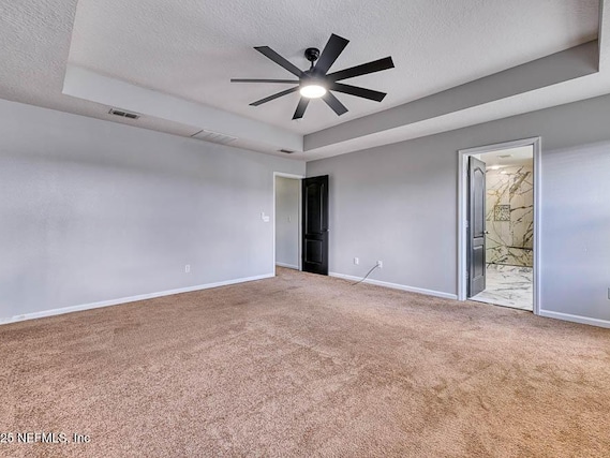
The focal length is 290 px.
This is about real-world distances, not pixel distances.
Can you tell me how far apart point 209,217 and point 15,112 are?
8.58 ft

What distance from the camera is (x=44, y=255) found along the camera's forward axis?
364 cm

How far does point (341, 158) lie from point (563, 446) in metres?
5.19

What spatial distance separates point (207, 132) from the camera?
4484mm

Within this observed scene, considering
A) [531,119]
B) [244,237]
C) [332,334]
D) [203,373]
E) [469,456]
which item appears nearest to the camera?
[469,456]

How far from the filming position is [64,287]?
3760mm

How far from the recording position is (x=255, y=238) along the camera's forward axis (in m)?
5.75

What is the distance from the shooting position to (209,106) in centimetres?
429

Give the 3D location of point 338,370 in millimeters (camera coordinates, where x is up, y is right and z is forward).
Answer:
(-1113, 265, 2244)

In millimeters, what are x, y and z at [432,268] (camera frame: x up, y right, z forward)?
(-632, 2035, 4478)

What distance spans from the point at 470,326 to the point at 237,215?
13.5 ft

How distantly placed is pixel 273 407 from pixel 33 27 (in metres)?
3.14

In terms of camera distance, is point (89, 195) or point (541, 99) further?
point (89, 195)

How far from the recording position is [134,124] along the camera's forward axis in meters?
4.19

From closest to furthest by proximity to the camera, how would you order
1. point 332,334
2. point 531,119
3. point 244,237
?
point 332,334, point 531,119, point 244,237

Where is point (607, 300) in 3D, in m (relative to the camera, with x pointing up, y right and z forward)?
(-0.79, 3.31, 3.00)

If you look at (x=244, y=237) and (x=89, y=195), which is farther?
(x=244, y=237)

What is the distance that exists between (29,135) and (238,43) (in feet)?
9.39

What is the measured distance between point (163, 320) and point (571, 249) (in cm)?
486

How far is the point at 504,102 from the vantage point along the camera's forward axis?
10.6 ft

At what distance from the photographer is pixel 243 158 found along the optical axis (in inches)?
218

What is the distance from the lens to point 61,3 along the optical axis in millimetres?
1915

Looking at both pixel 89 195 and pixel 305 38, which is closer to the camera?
pixel 305 38
